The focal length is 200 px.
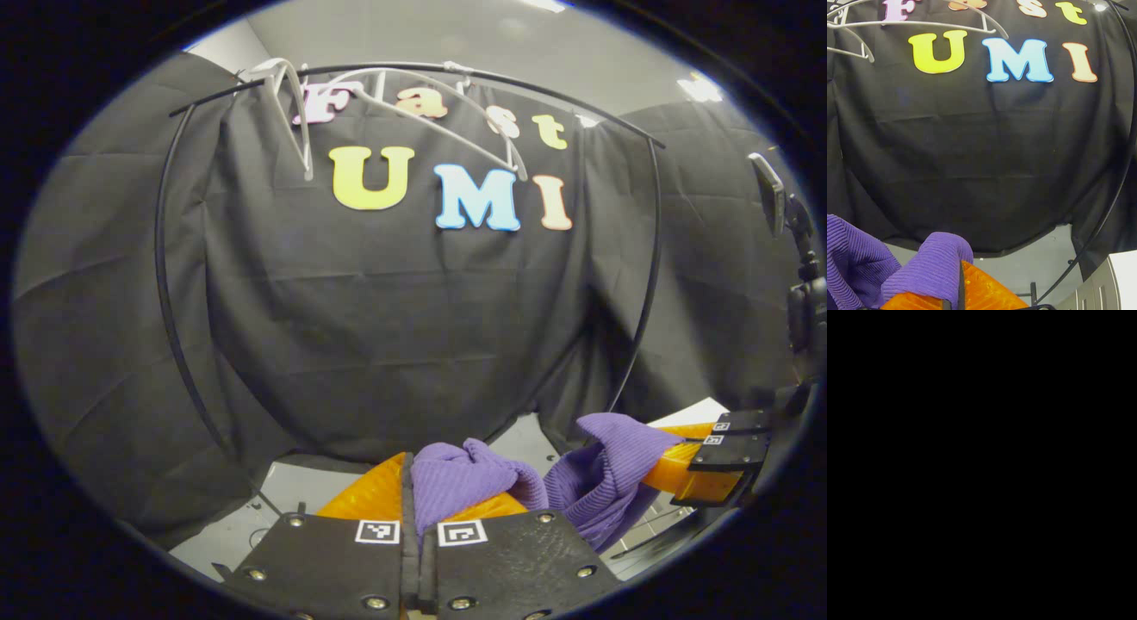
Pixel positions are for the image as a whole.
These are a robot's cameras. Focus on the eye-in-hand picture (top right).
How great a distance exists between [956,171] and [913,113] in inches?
15.57

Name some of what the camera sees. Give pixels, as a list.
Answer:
- hamper (1127, 301)

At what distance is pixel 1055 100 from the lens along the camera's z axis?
2.986 feet

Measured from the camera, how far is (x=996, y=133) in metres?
0.938

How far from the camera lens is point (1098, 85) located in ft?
2.885

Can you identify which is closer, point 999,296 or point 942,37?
point 999,296

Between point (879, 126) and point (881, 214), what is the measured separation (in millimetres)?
629

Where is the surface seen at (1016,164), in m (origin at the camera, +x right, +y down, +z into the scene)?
(0.177, 0.056, 0.984)

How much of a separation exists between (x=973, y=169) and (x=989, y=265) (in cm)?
68.1

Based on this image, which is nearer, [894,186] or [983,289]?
[983,289]

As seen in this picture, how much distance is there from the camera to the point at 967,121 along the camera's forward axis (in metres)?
0.917

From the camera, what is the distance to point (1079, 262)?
952mm

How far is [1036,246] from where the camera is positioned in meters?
1.124

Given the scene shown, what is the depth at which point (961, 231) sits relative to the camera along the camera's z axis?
1071mm

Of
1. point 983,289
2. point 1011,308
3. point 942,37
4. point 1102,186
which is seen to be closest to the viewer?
point 1011,308

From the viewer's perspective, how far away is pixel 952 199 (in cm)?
100.9

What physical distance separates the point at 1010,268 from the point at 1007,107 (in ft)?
3.386

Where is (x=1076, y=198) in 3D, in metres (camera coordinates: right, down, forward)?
(0.628, 0.300, 1.119)
